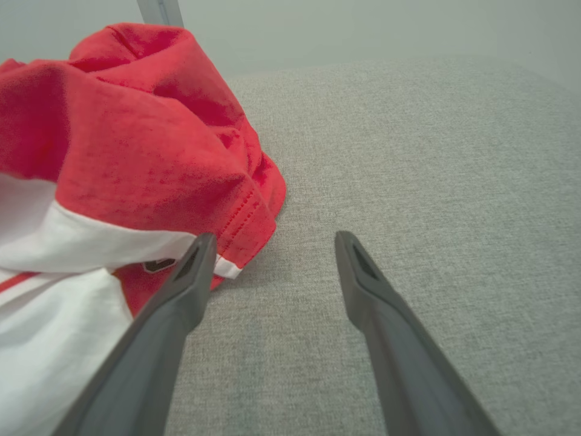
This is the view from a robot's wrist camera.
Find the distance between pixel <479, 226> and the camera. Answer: 17.5cm
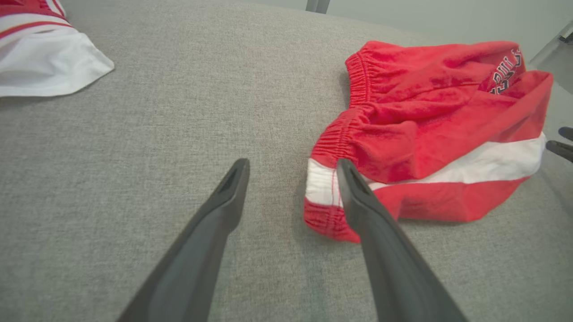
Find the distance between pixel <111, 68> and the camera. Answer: 17.1cm
